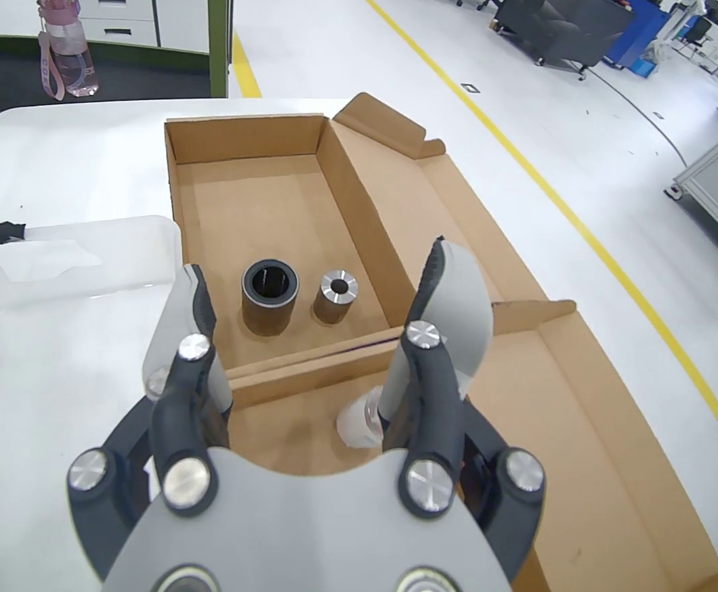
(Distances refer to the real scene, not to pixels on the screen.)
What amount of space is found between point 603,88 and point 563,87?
2.453 ft

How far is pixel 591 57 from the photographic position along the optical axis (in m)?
2.942

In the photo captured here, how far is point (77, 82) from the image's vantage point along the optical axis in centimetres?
63.0

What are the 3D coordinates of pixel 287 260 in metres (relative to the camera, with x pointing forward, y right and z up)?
(0.381, -0.087, 0.042)

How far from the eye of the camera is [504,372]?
1.138 ft

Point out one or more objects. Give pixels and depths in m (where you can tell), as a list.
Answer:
- black cylinder [267, 296]
- smaller silver bushing [336, 296]: 0.321 m

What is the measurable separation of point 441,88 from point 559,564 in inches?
93.37

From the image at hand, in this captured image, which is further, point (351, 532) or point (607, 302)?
point (607, 302)

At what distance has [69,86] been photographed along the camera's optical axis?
0.625 metres

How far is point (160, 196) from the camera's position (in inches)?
14.75

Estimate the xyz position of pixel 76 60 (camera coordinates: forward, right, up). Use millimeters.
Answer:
(595, -645, 536)

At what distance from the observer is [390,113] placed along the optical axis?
0.468 metres

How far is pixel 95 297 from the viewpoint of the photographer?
0.991ft

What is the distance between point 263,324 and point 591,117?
334.6 centimetres

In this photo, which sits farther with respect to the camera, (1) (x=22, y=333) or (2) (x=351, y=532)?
(1) (x=22, y=333)

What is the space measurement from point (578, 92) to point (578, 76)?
1.567 feet

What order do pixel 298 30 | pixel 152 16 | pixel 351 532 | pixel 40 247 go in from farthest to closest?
1. pixel 298 30
2. pixel 152 16
3. pixel 40 247
4. pixel 351 532

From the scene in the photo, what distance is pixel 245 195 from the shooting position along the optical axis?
405 millimetres
